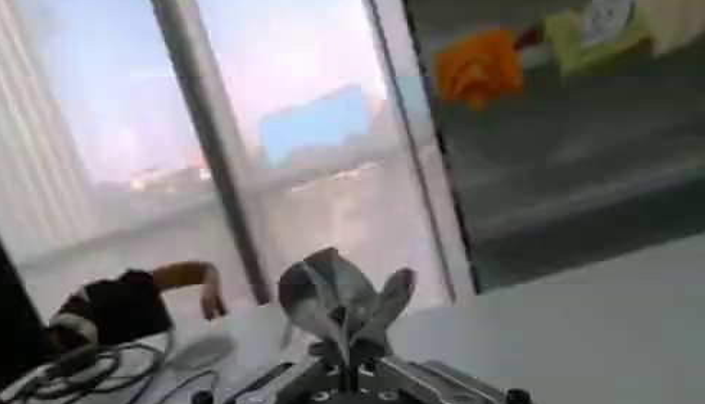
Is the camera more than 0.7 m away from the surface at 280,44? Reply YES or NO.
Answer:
YES
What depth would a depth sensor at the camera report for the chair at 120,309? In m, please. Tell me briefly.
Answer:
1.54 m, roughly.
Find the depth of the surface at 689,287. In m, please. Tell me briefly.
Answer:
I'd estimate 0.53 m.
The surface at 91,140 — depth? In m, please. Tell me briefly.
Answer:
Around 1.78 m.
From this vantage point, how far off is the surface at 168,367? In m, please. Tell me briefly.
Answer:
The camera is 0.70 m from the surface at 168,367.
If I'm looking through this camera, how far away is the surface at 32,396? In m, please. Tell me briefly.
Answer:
About 0.69 m from the camera.
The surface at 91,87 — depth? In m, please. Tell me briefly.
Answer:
About 1.75 m from the camera.
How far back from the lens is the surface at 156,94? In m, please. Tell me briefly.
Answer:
That's 1.75 m.
